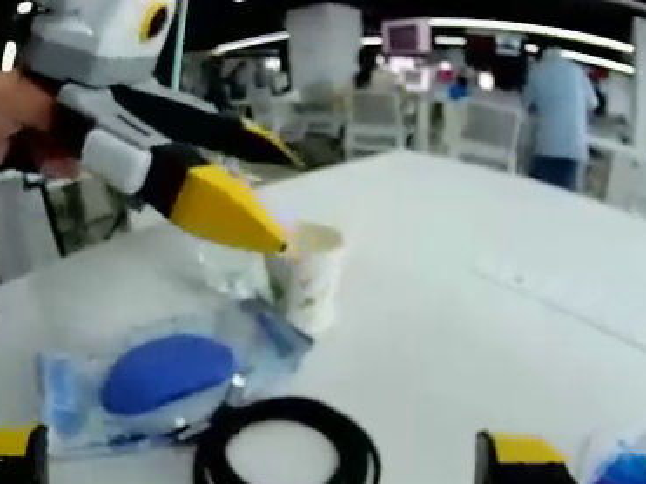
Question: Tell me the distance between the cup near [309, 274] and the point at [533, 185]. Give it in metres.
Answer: Straight line: 0.765 m.

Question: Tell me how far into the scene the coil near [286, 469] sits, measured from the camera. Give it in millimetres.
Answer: It's about 194 mm away.

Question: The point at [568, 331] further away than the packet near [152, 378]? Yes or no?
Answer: yes

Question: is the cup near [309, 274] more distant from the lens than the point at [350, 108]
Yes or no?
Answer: no

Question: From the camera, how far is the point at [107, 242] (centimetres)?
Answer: 50.2 cm, roughly.

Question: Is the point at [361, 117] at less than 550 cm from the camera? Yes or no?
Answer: yes

